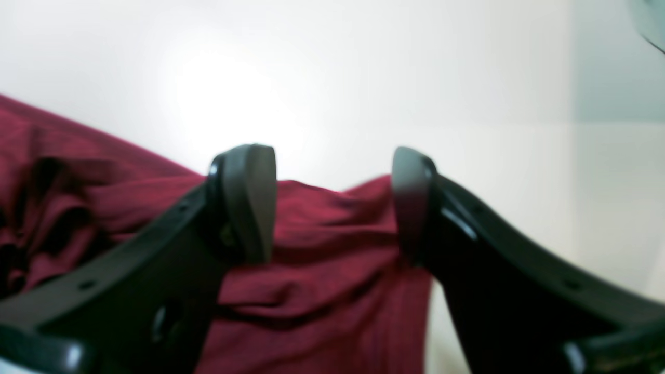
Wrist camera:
Please compare the spot at pixel (283, 272) and the spot at pixel (534, 187) and say which is nearer to the camera.
The spot at pixel (283, 272)

So how far away from us is the spot at pixel (613, 117) in this picture (cm)? No need to be exact.
27 centimeters

Would the spot at pixel (391, 344) be farther from the viewpoint than the spot at pixel (186, 17)? Answer yes or no.
No

What's the range from the camera to the spot at pixel (373, 67) (cm)? No need to be exact.
26 centimeters

